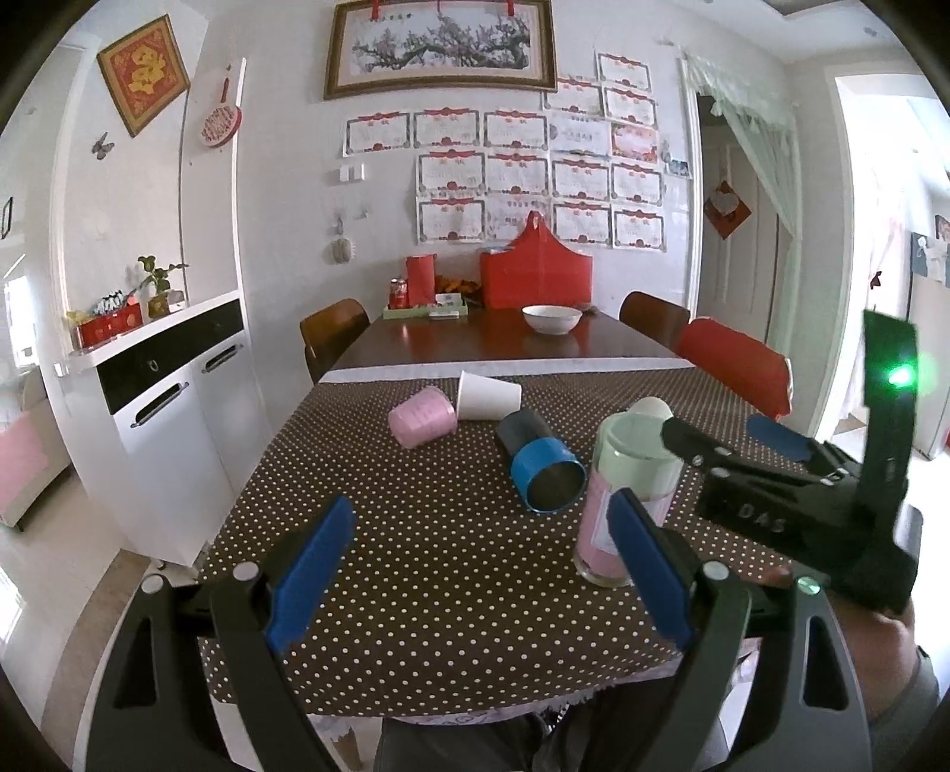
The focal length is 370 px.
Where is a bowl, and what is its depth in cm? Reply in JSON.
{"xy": [550, 319], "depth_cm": 95.8}
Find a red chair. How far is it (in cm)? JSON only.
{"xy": [737, 369], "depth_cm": 73.5}
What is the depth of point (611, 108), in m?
1.165
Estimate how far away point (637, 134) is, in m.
1.220
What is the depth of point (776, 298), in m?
1.691
